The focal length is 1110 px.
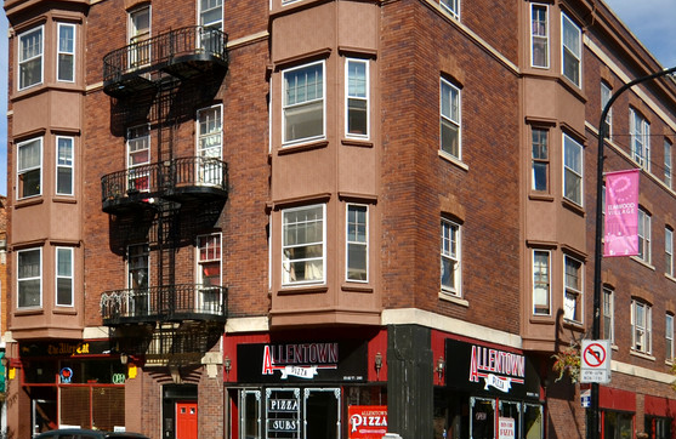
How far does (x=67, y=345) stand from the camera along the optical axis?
32938mm

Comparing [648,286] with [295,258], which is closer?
[295,258]

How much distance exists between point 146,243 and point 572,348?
12353mm

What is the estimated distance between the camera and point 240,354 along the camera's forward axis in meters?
28.0

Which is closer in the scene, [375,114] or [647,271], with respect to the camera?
[375,114]

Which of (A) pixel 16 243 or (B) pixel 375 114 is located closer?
(B) pixel 375 114

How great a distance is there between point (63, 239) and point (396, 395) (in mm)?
12730

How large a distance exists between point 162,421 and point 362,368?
7.29 metres

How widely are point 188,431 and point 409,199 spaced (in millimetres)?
9191

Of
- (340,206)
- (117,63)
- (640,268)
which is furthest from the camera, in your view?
(640,268)

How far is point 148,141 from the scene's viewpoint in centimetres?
3141

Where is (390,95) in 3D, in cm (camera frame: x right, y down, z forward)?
(123, -294, 2600)

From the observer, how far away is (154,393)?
30.4m

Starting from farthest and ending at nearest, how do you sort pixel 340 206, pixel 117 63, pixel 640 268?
pixel 640 268 → pixel 117 63 → pixel 340 206

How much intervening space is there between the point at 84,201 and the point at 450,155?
11.9m

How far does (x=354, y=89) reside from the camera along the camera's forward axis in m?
26.2

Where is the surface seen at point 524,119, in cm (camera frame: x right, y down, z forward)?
(532, -285, 3123)

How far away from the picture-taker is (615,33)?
3829 cm

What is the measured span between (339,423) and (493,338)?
5.03 meters

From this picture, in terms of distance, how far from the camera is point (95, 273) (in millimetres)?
32447

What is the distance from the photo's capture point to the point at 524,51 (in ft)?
103

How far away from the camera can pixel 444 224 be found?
26.9m

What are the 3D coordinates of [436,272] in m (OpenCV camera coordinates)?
(2.31, 1.23, 26.00)
